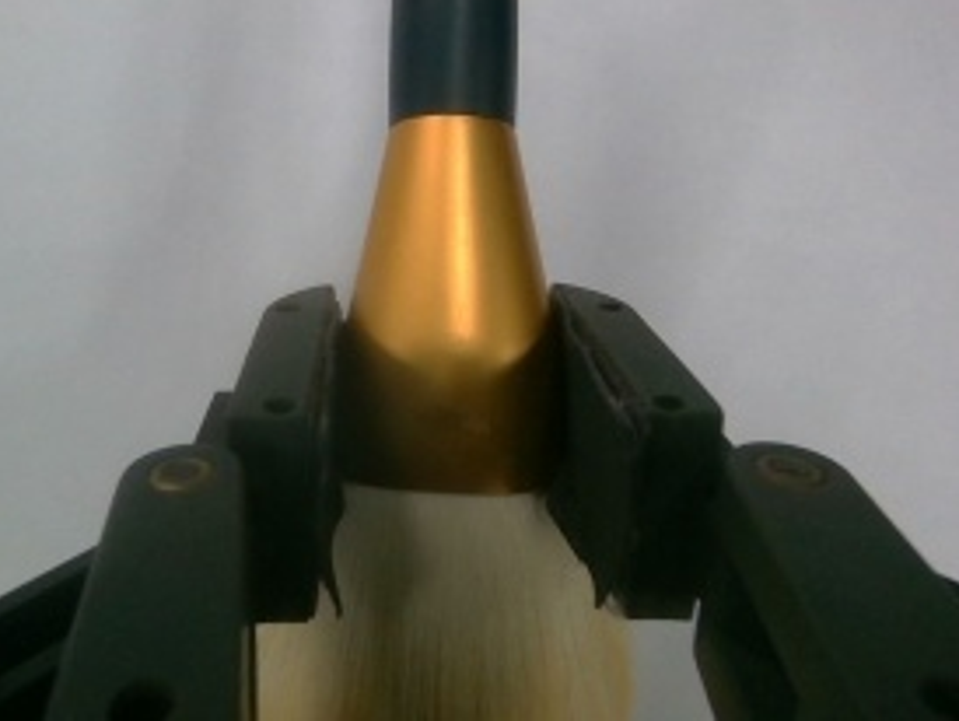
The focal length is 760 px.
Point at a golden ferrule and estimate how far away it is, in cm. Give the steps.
Pixel: (446, 428)
Edges: (446, 117), (446, 491)
Apparent size = 491 - 117 = 374 px
Real size ≈ 4.1 cm
Distance = focal length · real size / apparent size = 760 · 4.1 / 374 = 8.3 cm
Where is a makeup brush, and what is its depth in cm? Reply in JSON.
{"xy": [470, 635], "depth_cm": 7.5}
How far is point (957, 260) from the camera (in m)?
0.170
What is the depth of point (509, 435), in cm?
8.0
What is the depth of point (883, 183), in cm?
16.8
